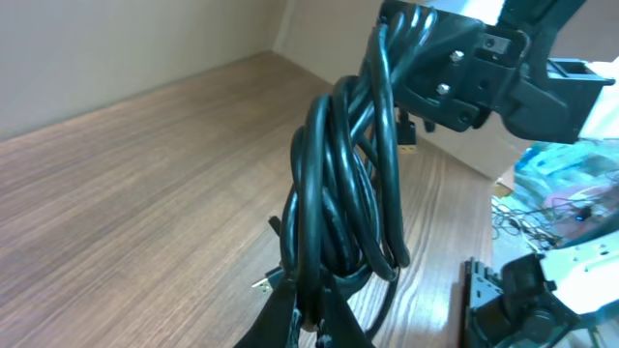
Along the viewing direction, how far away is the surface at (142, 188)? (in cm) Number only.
48.6
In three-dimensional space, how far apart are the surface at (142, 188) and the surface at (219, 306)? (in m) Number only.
0.224
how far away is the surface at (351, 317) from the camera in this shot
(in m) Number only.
0.065
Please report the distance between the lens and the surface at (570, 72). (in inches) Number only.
10.6
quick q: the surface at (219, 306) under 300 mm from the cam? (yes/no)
no
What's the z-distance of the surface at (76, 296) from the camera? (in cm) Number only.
35.5
